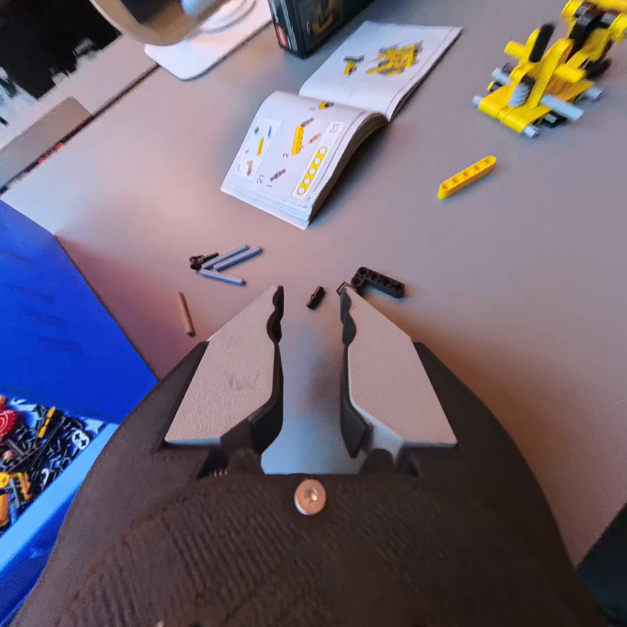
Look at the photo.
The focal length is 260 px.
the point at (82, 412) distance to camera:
10 cm.
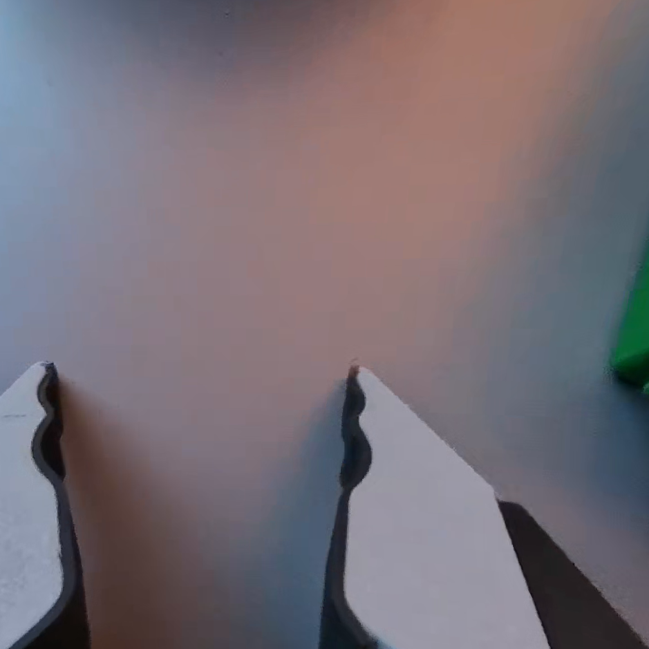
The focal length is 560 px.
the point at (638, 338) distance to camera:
17 cm.
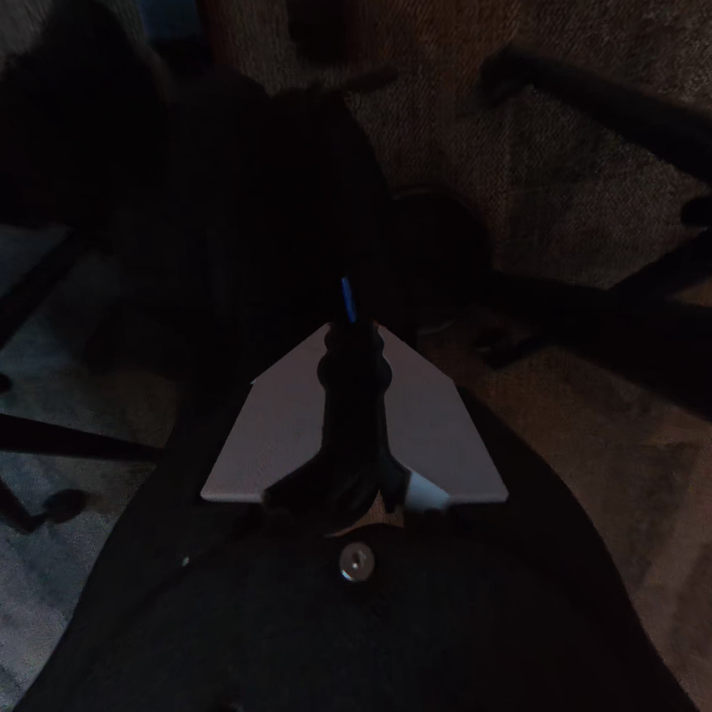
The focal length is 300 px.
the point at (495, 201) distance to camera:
48 cm.
